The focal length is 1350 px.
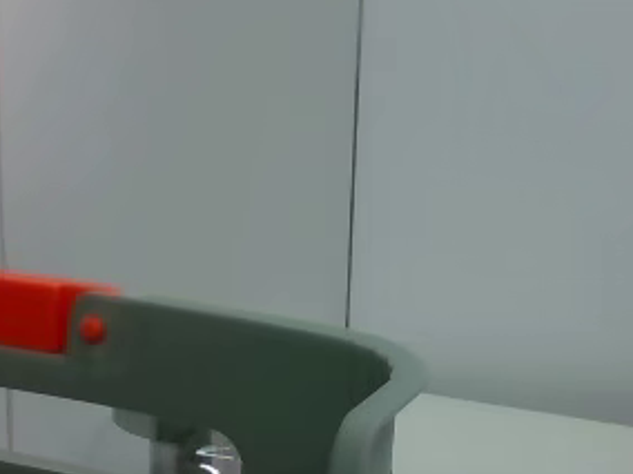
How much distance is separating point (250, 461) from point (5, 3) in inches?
11.38

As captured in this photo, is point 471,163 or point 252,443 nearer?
point 252,443

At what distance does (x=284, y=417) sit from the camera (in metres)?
0.401

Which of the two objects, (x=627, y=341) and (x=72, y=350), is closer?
(x=72, y=350)

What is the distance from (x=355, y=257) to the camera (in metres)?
1.002

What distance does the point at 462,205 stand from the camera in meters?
0.968

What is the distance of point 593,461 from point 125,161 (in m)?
0.348

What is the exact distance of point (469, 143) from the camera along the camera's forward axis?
958mm

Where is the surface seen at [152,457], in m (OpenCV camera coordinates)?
(-0.074, 0.100, 0.608)

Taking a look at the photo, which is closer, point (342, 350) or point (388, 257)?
point (342, 350)

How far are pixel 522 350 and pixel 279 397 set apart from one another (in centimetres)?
59.4

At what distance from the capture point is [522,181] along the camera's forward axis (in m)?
0.951

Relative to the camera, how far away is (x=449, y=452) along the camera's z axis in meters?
0.847

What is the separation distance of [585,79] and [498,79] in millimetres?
58

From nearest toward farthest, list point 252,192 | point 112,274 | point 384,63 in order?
point 112,274, point 252,192, point 384,63

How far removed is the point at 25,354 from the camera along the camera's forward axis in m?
0.442

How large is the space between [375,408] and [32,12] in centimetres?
36.9

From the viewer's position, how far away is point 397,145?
0.976 meters

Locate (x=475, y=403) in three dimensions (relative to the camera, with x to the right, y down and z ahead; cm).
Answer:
(11.1, 11.7, 94.6)

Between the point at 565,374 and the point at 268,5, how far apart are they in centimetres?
33.8

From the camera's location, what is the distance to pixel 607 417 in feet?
3.148

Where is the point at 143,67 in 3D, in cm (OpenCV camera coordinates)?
(-9.1, -8.9, 72.2)

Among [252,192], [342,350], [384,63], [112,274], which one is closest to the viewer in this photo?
[342,350]
